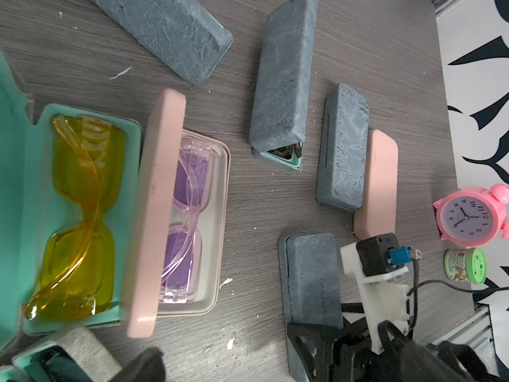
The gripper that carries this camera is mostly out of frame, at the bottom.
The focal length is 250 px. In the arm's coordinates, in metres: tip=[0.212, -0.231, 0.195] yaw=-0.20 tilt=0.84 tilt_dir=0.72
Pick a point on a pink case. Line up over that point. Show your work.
Pink case: pixel (375, 218)
Spot straight below the gripper: (176, 303)
Offset right in the picture: about 0.269 m
Offset up in the picture: about 0.095 m
Picture right, in the arm's axes = (cos(yaw), sin(yaw)) = (cos(-0.20), sin(-0.20)) = (0.980, -0.199)
Picture up, in the arm's axes = (-sin(yaw), cos(yaw)) = (0.199, 0.980)
Move = offset right * picture right + offset up * picture up = 0.269 * (0.980, -0.199) + 0.095 * (0.199, 0.980) = (0.283, 0.040) m
New position = tip + move = (0.212, -0.231) + (0.283, 0.040) = (0.495, -0.191) m
Length of the move = sqrt(0.283^2 + 0.040^2) = 0.286 m
Already lined up (within 0.02 m)? 0.286 >= 0.02, so no
